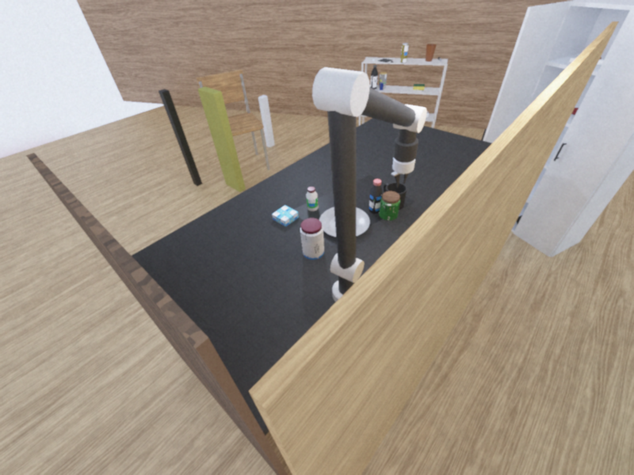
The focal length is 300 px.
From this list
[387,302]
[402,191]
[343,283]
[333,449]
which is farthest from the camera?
[402,191]

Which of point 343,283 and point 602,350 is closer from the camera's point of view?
point 343,283

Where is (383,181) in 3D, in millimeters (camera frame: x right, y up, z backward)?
(330, 275, -1492)

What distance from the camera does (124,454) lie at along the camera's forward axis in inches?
53.31

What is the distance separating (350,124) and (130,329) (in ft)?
6.193

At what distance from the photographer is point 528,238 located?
2.163 meters

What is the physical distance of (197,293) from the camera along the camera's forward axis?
104.3 cm

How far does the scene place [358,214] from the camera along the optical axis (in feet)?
4.246

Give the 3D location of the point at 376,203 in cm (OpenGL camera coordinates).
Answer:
(24.8, 14.2, -127.5)

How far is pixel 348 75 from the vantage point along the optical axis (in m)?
0.503

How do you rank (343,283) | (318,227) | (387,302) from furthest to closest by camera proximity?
(318,227) > (343,283) > (387,302)

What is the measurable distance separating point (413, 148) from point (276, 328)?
702 mm

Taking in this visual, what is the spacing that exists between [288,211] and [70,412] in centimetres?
147.5

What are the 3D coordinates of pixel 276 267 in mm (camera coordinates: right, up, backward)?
(-150, -109, -1113)

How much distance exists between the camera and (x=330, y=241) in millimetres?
1200

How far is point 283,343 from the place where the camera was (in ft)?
2.918

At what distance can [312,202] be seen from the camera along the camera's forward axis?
131.4cm

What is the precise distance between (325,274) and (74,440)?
1.444 meters

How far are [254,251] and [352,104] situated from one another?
78.4cm

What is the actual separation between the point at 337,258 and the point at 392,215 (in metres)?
0.462

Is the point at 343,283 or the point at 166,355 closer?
the point at 343,283

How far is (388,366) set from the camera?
579mm
